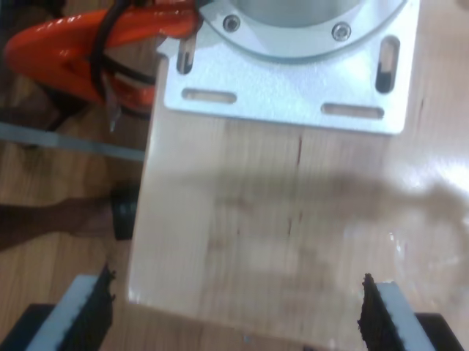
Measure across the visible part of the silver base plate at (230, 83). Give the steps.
True size ≈ 13.0 cm
Edges: (164, 94), (412, 65)
Apparent size = √((412 − 164)² + (94 − 65)²) = 250 px
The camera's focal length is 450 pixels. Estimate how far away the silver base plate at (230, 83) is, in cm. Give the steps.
Distance from the camera = focal length × true size ÷ apparent size = 450 × 13.0 ÷ 250 = 23.4 cm
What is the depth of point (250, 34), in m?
0.230
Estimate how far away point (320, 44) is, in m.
0.221
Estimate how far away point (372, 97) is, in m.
0.227
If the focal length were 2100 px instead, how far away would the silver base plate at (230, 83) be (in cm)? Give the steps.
Distance from the camera = focal length × true size ÷ apparent size = 2100 × 13.0 ÷ 250 = 109.2 cm
